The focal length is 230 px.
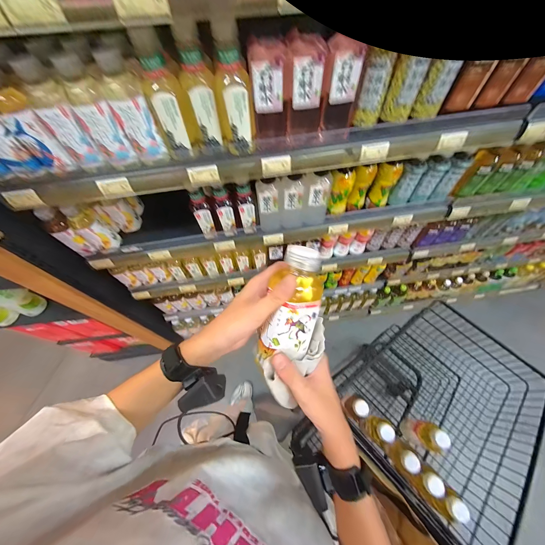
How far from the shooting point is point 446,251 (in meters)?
1.132

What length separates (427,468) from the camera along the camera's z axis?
1.984ft

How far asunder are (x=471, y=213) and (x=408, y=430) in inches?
31.38

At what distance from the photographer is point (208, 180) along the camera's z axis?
0.540 meters

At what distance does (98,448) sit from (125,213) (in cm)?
62.2

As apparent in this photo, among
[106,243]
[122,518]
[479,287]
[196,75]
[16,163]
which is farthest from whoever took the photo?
[479,287]

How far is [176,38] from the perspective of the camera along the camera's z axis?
369mm

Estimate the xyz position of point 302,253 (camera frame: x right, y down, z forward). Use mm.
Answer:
(36, -23, 282)

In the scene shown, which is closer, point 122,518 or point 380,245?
point 122,518

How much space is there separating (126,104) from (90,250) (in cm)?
50.5

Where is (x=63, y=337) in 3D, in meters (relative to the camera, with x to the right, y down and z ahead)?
(-1.068, 0.330, 1.193)

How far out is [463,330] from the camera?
805 millimetres

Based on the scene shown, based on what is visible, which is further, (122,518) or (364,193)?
(364,193)

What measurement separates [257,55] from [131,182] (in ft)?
1.175

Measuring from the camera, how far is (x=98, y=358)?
5.214ft

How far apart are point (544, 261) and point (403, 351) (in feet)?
4.394

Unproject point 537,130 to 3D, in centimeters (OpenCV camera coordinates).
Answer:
(64.7, -34.7, 57.1)

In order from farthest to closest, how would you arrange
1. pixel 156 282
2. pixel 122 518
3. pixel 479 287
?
pixel 479 287 → pixel 156 282 → pixel 122 518

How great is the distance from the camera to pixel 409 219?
806 mm

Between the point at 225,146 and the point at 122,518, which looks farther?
the point at 225,146

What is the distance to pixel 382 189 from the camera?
0.714 m

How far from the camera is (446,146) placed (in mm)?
575

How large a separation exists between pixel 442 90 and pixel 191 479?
0.794m
